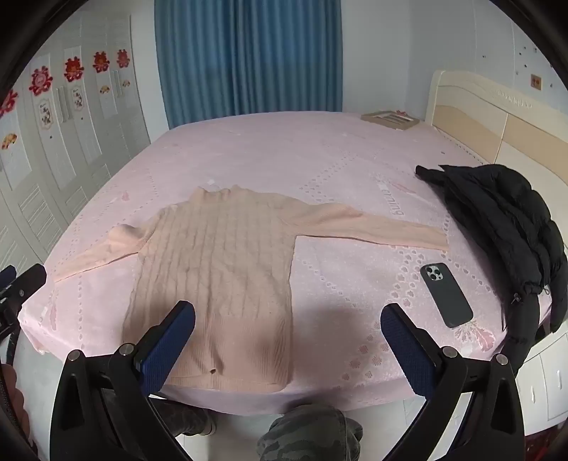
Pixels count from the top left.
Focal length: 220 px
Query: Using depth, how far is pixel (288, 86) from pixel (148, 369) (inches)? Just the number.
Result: 90.1
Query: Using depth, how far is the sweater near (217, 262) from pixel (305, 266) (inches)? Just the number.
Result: 6.8
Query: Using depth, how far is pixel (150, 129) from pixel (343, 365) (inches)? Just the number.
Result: 111.5
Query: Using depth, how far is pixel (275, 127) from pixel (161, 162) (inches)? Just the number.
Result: 25.1
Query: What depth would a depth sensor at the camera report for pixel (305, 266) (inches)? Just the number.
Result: 16.4
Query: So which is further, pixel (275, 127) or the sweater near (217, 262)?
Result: pixel (275, 127)
